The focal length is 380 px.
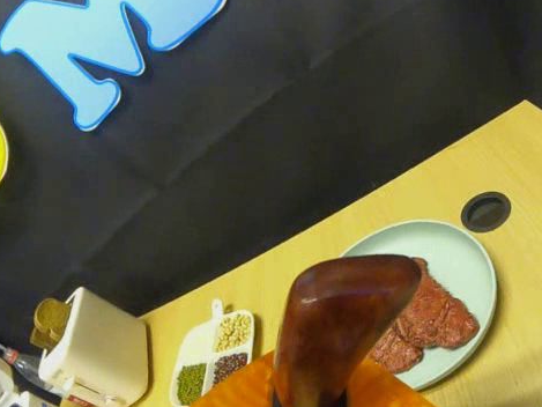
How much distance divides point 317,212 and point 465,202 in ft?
0.931

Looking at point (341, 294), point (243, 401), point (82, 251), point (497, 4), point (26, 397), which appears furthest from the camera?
point (82, 251)

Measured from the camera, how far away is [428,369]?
26.1cm

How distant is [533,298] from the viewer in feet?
0.811

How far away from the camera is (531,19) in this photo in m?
0.358

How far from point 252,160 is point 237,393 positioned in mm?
499

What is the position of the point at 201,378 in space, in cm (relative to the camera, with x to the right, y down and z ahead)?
(-9.6, 26.1, 43.3)

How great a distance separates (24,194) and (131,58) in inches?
15.15

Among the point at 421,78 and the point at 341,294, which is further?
the point at 421,78

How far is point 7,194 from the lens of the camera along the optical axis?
24.67 inches

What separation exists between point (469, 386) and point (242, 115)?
1.598ft

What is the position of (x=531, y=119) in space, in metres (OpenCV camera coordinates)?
(0.337, -0.124, 0.384)

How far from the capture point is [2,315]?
0.789 metres

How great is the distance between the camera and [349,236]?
0.476 metres

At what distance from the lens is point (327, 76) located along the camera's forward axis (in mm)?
493

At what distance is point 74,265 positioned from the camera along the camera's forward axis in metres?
0.718

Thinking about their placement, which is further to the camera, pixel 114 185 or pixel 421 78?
pixel 114 185

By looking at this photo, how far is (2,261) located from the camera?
70.9cm

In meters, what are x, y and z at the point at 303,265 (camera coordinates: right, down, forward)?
(0.043, 0.095, 0.495)

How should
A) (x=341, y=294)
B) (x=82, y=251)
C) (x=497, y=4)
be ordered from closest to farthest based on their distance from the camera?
(x=341, y=294) < (x=497, y=4) < (x=82, y=251)

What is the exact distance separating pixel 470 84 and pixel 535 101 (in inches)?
4.42

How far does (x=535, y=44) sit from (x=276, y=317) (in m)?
0.565
